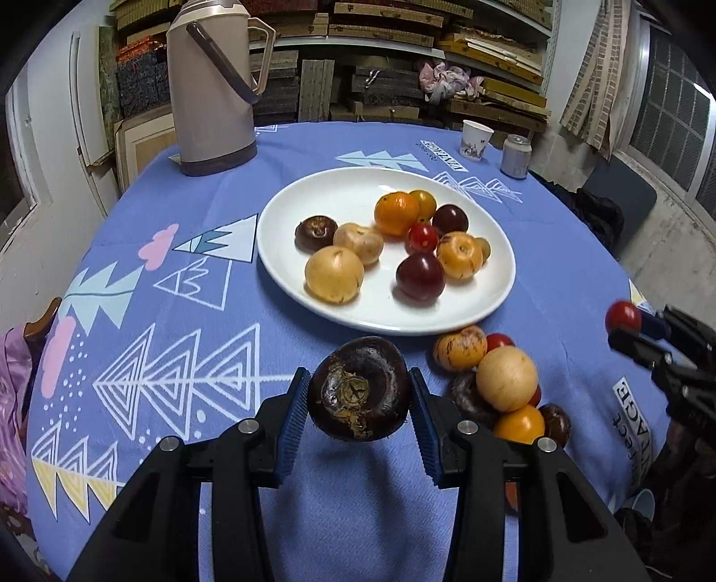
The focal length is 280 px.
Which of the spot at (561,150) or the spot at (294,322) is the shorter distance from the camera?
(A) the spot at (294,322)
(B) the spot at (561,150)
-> (A) the spot at (294,322)
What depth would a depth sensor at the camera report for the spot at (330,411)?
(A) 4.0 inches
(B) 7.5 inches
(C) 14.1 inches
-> (A) 4.0 inches
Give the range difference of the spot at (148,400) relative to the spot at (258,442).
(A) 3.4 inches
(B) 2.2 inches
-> (A) 3.4 inches
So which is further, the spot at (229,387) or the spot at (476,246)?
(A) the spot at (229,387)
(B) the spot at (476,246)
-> (B) the spot at (476,246)
